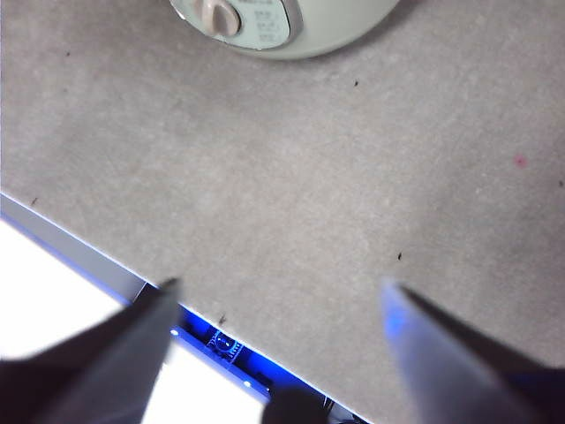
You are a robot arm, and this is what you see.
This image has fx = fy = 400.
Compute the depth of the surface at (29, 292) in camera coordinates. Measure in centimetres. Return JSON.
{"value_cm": 37.2}
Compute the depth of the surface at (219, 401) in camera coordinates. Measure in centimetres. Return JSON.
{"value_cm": 33.1}
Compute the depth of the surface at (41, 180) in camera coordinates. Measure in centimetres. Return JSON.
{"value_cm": 39.2}
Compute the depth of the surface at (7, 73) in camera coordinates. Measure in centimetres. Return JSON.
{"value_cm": 42.1}
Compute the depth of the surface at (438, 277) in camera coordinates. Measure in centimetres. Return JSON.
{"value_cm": 33.3}
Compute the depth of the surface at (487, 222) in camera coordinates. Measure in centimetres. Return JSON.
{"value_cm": 33.7}
